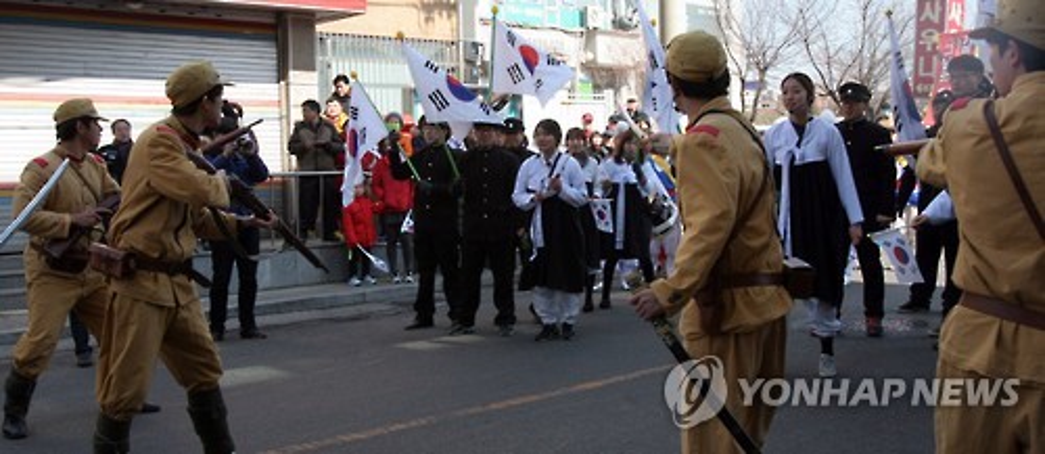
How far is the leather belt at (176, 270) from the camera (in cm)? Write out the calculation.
Endpoints: (130, 258), (210, 279)
True size ≈ 36.3 cm
Size in pixels = sqrt((210 - 130)^2 + (279 - 258)^2) = 83 px
Focal length ≈ 1150 px
Depth = focal length * true size / size in pixels = 1150 * 36.3 / 83 = 503.0 cm
